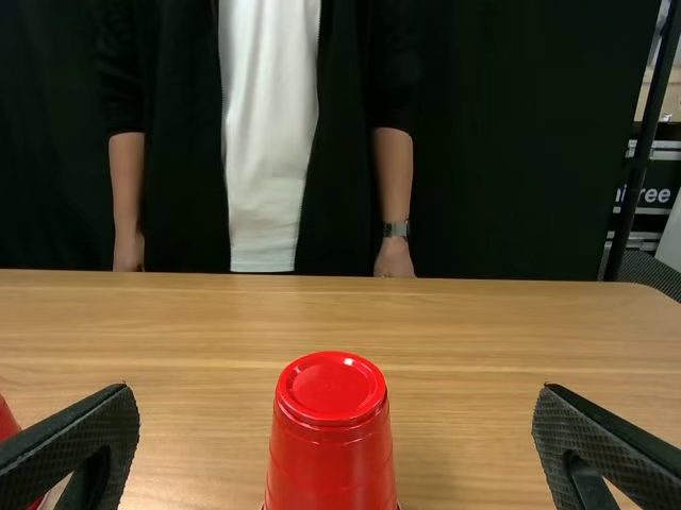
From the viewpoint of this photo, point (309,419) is 0.21 metres away.
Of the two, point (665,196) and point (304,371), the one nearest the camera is point (304,371).
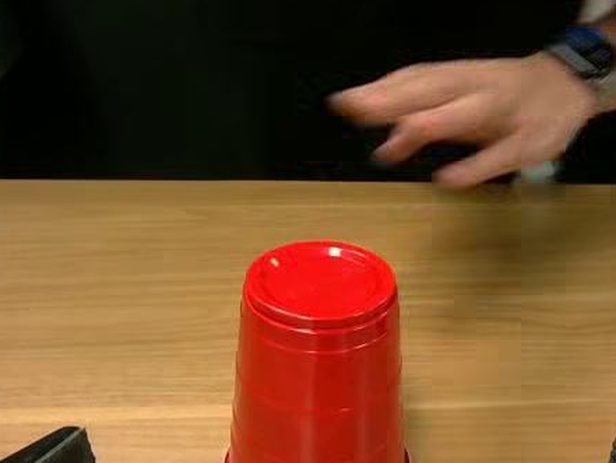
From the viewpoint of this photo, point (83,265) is 0.45 metres away.
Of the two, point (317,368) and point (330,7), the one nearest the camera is point (317,368).
